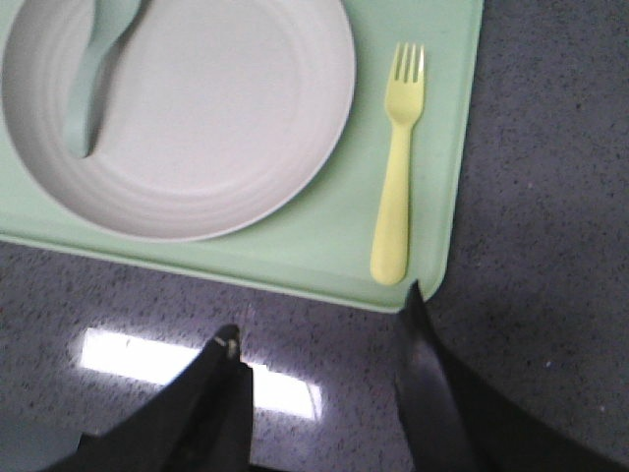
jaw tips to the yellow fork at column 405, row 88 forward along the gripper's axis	0.236 m
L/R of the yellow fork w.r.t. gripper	right
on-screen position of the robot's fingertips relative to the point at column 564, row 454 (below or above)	above
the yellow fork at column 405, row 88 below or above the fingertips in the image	above
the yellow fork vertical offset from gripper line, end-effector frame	0.042 m up
